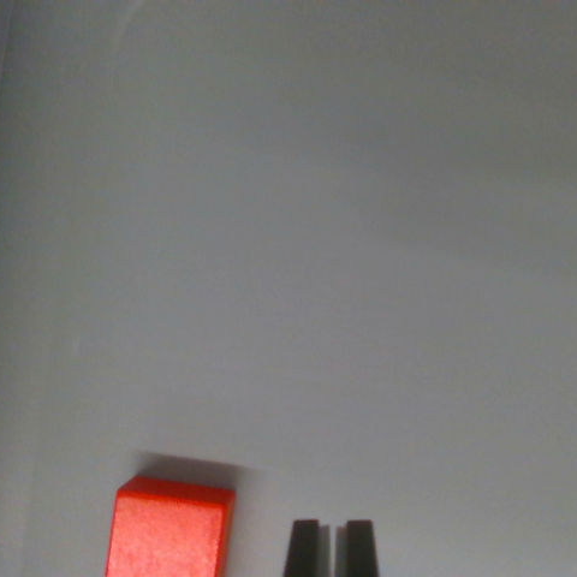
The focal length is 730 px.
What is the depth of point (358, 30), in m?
0.298
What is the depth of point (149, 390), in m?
0.307
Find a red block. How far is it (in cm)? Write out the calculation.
Position in the image: (171, 525)
Endpoints: (113, 525), (228, 540)
Apparent size = √((228 − 113)² + (540 − 525)²) = 116 px
Physical size ≈ 4.5 cm
Depth = focal length × physical size ÷ apparent size = 730 × 4.5 ÷ 116 = 28.3 cm
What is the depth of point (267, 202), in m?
0.302
